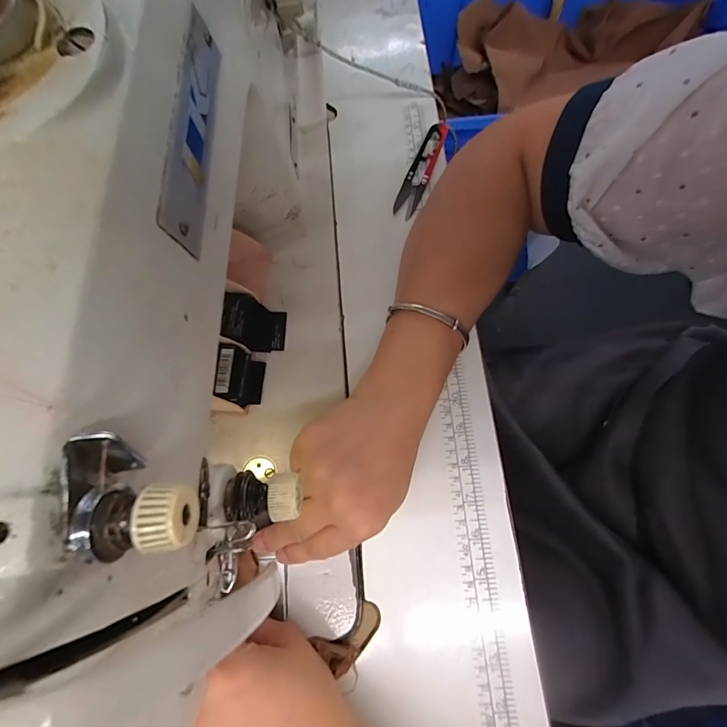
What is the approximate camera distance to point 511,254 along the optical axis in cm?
27.9

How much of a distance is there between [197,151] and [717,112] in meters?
0.25

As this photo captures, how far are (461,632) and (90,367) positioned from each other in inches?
10.99

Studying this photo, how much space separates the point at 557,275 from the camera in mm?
776

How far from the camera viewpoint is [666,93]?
20.1cm

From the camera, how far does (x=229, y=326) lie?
29.7 centimetres

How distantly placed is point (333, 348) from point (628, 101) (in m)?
0.25

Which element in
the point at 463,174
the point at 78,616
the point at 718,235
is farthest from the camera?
the point at 463,174

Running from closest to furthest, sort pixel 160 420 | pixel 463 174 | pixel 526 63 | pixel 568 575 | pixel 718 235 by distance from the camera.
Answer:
pixel 160 420
pixel 718 235
pixel 463 174
pixel 568 575
pixel 526 63

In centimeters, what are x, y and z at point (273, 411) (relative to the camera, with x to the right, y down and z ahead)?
(-7.2, 3.8, 30.5)

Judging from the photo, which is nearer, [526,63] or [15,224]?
[15,224]

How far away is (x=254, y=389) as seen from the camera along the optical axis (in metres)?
0.31

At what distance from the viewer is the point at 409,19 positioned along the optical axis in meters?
0.41

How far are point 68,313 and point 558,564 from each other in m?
0.44

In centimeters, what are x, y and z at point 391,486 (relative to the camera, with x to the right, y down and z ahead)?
(1.8, 7.7, 23.7)

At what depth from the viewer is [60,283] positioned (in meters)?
0.10

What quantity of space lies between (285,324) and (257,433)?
0.311 ft

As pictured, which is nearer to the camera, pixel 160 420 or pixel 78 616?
pixel 78 616

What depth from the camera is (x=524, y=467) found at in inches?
15.28

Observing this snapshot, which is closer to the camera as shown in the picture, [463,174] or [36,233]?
[36,233]

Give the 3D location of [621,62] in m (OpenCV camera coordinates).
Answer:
(0.428, -0.500, 0.632)

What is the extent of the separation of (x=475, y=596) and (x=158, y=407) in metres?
0.25

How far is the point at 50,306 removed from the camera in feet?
0.31
